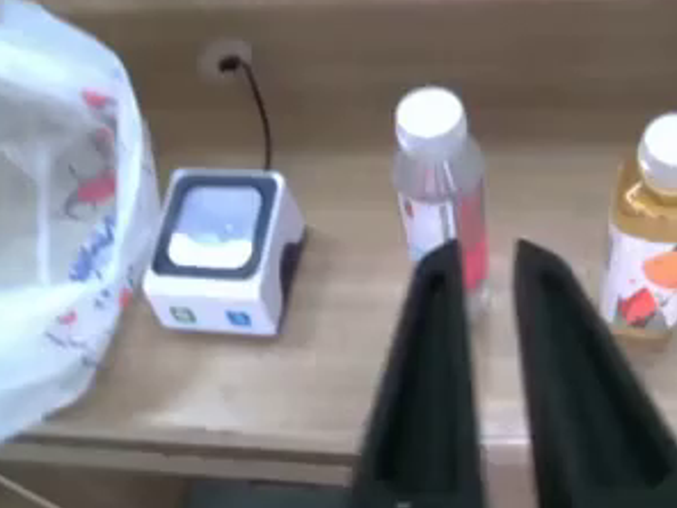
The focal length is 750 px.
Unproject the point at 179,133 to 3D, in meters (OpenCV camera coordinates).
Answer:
(-0.143, -0.110, 0.714)

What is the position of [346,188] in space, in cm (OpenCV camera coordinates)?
(0.9, -5.6, 64.9)

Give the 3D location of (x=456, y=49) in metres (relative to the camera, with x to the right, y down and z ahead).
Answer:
(0.114, -0.194, 0.710)

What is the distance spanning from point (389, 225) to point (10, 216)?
33.6 cm

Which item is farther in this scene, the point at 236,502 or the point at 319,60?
the point at 236,502

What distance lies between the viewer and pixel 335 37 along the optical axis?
73.0 centimetres

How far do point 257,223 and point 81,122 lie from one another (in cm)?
19.4

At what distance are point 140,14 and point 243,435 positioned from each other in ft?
1.408

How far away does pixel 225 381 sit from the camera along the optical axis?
57.0 cm

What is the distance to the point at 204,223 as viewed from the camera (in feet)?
1.927

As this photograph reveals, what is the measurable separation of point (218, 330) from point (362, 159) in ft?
0.641

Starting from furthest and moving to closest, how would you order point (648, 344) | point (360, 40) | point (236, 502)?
1. point (236, 502)
2. point (360, 40)
3. point (648, 344)

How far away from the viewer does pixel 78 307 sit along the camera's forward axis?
54.7 cm

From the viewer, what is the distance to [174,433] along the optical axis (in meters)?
0.553

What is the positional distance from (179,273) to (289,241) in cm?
8.8

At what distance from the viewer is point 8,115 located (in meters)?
0.633

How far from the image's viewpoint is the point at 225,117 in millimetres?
718

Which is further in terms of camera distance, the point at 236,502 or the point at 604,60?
the point at 236,502

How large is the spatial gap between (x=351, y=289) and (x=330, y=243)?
4.9 cm

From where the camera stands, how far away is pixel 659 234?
0.417 metres

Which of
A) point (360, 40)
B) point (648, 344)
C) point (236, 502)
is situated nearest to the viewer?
point (648, 344)

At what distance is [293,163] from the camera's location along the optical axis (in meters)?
0.676
